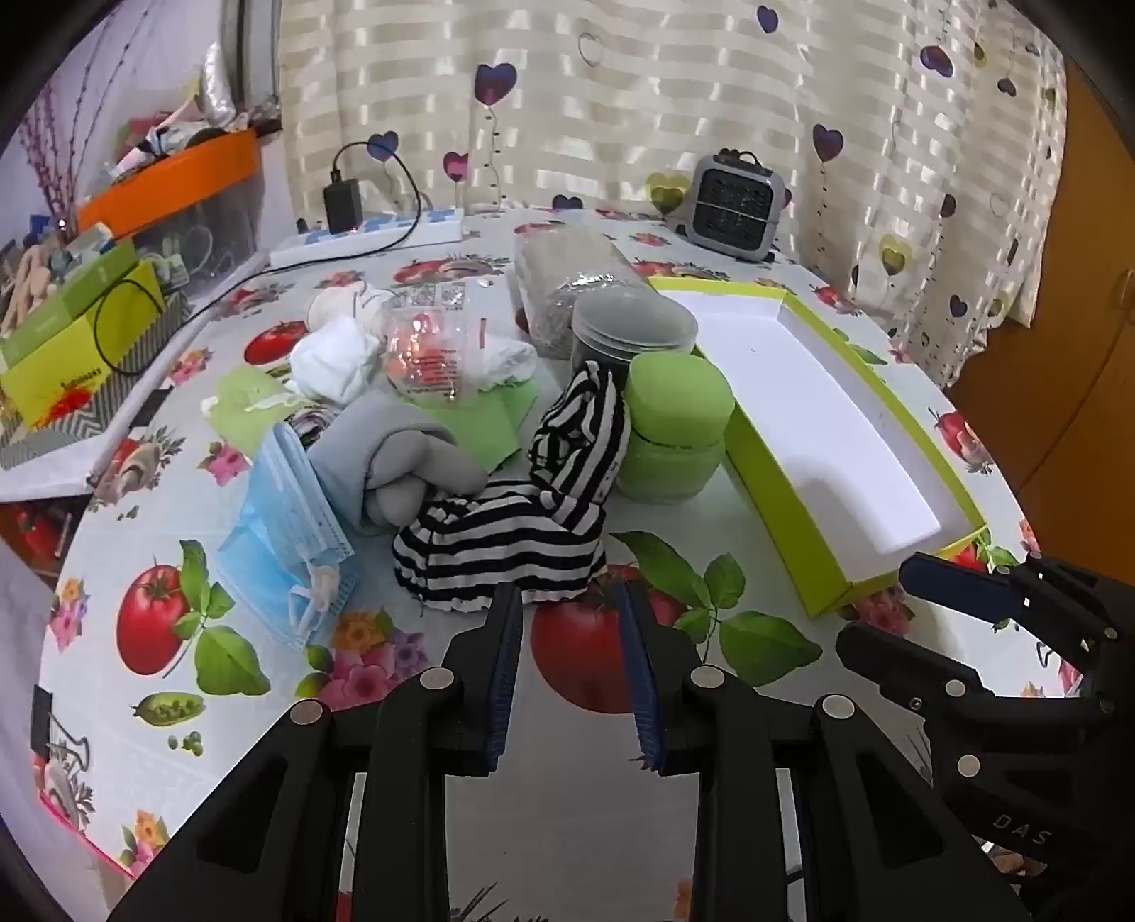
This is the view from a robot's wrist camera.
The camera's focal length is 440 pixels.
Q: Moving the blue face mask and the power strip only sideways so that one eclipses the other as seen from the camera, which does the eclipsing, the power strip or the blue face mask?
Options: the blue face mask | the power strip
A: the blue face mask
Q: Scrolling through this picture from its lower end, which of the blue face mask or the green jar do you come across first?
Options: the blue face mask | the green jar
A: the blue face mask
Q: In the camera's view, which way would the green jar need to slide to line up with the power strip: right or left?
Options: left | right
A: left
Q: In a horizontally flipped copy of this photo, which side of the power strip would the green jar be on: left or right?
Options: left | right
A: left
